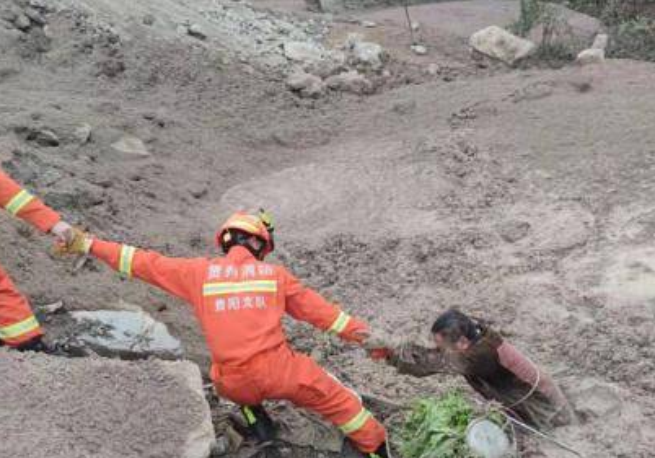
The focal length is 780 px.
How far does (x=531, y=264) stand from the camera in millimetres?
5451

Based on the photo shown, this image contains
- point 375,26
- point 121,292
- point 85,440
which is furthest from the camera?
point 375,26

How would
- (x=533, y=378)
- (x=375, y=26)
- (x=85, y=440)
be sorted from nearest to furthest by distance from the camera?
(x=85, y=440) < (x=533, y=378) < (x=375, y=26)

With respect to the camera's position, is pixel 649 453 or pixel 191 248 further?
pixel 191 248

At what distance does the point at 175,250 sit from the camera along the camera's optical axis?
247 inches

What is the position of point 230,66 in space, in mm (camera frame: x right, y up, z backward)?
(-1228, 2064, -9847)

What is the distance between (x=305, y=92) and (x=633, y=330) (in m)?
6.02

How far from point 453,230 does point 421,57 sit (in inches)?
230

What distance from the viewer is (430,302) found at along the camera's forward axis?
5.41m

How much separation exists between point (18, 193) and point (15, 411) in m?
1.27

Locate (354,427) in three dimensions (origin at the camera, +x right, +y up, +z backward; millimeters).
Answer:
(129, -954, -3723)

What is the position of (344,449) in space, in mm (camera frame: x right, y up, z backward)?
(87, -1116, -3935)

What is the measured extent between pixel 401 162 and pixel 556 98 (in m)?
2.02

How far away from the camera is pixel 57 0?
372 inches

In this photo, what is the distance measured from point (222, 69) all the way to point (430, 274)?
16.6 ft

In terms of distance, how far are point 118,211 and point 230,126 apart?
8.36 ft

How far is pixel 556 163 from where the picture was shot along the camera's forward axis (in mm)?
6879

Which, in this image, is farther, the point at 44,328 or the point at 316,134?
the point at 316,134

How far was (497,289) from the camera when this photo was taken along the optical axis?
5246mm

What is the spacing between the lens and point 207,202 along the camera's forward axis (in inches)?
292

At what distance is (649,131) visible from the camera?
6.88 m

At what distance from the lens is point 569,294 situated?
4989mm

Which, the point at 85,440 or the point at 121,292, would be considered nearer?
the point at 85,440
